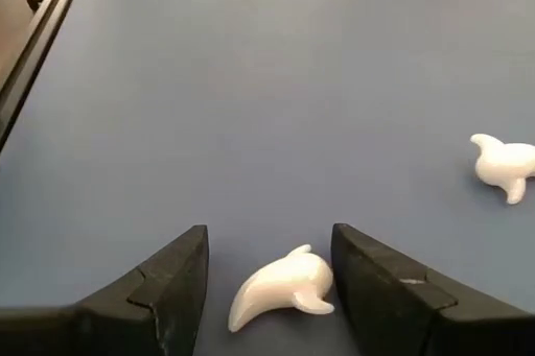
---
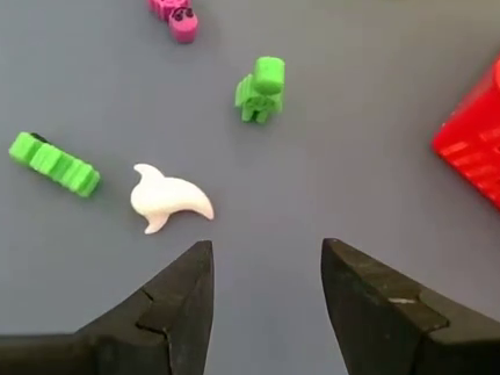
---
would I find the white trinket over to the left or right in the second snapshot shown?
left
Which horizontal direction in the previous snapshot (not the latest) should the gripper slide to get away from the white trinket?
left
